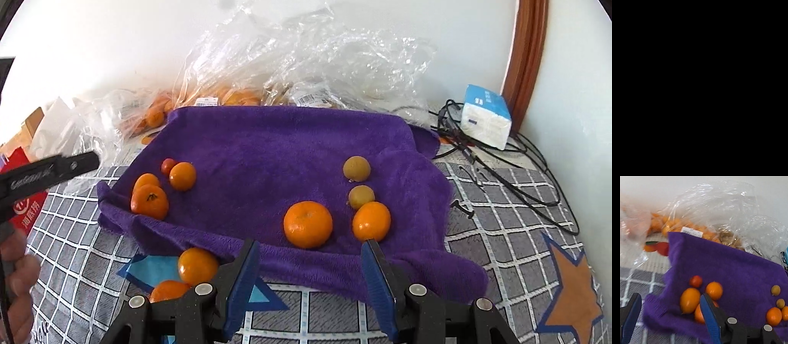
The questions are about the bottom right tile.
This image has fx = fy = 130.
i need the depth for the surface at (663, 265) Looks like 263 mm.
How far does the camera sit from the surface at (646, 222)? The surface at (646, 222) sits about 271 mm away.
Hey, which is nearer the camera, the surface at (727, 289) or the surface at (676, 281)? That's the surface at (676, 281).
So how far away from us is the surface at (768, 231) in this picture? Looks like 396 mm.
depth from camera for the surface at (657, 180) 316 mm.
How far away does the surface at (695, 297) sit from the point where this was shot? About 192 mm from the camera.
